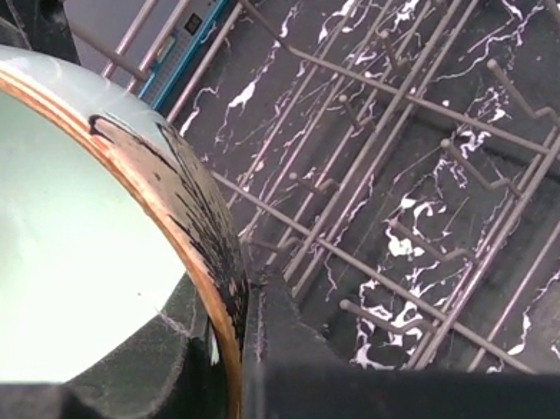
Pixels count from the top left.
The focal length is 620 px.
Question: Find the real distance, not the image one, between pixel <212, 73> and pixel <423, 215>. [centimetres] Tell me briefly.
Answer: Roughly 23.4 cm in a straight line.

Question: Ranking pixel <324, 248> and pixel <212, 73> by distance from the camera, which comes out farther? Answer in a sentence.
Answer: Pixel <212, 73> sits farther back.

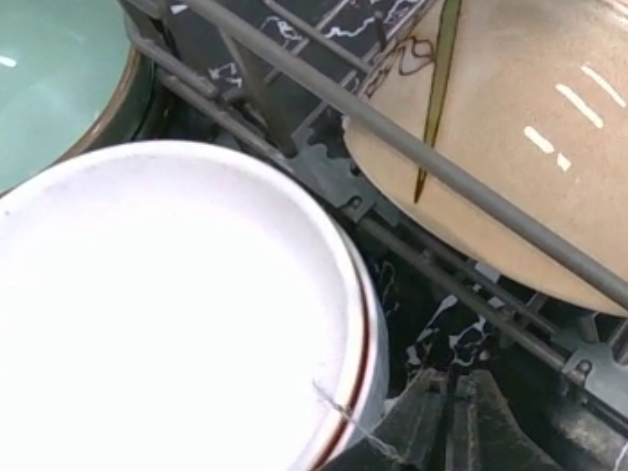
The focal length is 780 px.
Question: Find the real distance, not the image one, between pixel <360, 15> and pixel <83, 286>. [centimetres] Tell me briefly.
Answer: Roughly 20.4 cm in a straight line.

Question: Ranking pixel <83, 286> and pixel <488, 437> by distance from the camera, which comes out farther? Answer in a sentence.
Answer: Pixel <83, 286> sits farther back.

